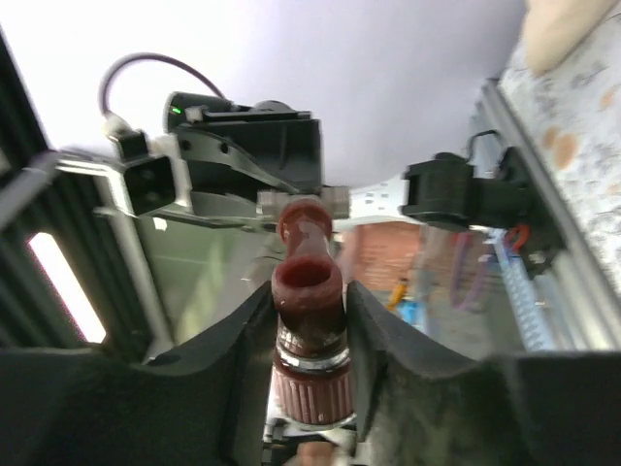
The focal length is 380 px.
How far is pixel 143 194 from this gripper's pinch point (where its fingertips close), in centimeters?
19.0

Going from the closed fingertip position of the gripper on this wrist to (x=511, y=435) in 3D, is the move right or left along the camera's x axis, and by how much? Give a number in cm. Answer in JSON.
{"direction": "right", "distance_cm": 1.6}

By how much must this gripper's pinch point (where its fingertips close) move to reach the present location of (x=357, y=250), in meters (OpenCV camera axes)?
(0.112, 0.016, 0.824)

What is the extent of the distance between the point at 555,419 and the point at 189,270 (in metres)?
3.52

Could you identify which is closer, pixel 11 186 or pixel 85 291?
pixel 11 186

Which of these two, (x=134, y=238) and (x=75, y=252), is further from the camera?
(x=134, y=238)

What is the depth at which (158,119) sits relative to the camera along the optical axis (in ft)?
2.61

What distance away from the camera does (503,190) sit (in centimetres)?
46.3

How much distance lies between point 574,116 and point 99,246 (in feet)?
10.14

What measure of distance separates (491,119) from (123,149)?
22.84 inches

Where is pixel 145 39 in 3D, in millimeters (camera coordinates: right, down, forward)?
(-311, -364, 691)

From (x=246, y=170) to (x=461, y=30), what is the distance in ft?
1.85

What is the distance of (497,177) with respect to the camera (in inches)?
21.83

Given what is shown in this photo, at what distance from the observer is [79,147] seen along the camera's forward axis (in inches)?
34.46

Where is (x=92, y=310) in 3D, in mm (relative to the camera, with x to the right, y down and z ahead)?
(-1688, 555, 2872)

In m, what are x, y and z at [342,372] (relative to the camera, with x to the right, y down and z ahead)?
(0.009, 0.046, 0.128)

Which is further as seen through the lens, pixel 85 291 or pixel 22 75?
pixel 85 291

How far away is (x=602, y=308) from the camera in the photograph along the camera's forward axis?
33.3cm

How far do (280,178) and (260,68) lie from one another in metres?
0.57

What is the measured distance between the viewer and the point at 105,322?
3.07 metres

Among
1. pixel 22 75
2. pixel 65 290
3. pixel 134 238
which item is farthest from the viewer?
pixel 134 238

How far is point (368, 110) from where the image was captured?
0.74 m

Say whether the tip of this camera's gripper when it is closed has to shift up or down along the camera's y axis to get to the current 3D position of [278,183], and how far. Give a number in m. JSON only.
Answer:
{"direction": "up", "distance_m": 0.050}

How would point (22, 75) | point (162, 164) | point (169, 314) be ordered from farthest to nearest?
point (169, 314), point (22, 75), point (162, 164)

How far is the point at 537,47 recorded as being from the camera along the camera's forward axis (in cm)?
44.4

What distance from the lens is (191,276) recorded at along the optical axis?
340.1 centimetres

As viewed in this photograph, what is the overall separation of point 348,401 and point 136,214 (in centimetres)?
22.1
